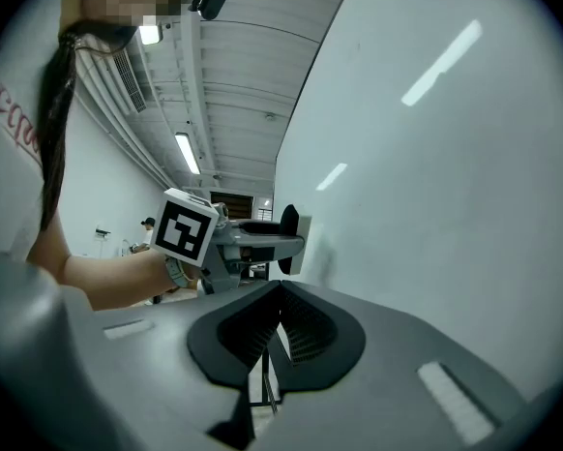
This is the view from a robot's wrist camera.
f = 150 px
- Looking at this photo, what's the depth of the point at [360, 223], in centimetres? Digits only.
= 15.0
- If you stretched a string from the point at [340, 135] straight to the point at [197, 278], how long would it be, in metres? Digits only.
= 0.291
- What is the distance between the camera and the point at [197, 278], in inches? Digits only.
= 7.1
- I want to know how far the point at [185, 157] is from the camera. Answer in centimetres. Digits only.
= 182.1
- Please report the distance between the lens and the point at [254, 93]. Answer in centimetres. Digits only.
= 124.5
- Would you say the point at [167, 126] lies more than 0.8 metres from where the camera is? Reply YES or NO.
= YES.
